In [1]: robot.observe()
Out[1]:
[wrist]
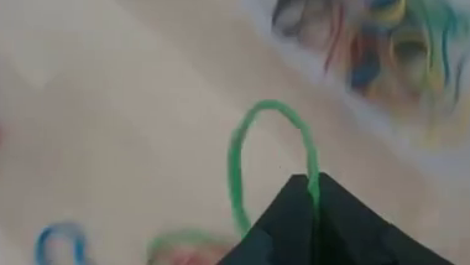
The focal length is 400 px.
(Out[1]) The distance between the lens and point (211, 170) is three hundred two millimetres.
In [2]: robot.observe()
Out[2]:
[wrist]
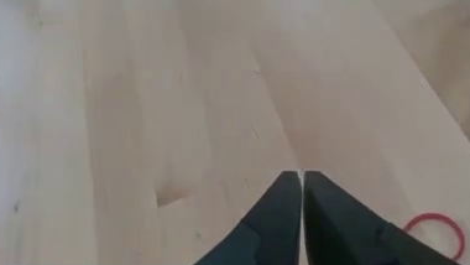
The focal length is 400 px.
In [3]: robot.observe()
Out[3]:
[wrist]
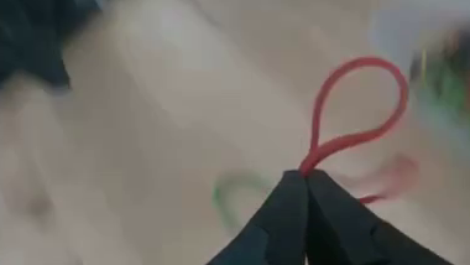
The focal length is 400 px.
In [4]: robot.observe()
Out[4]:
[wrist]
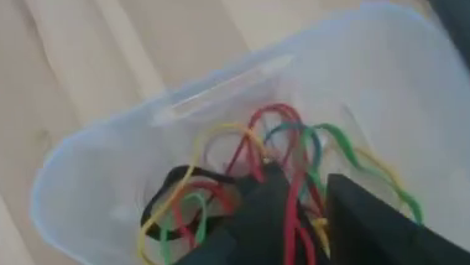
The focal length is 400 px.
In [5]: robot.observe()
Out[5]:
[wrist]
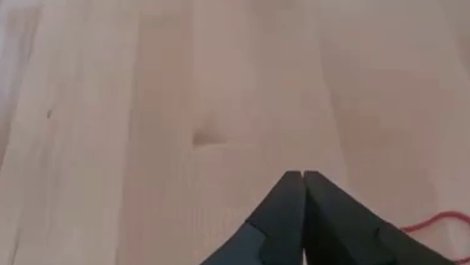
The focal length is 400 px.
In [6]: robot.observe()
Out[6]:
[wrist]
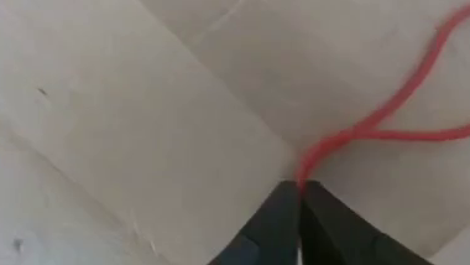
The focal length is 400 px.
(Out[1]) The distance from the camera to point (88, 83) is three hundred twenty-four millimetres.
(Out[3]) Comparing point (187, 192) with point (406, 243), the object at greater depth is point (187, 192).
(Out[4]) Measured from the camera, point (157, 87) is two hundred three millimetres away.
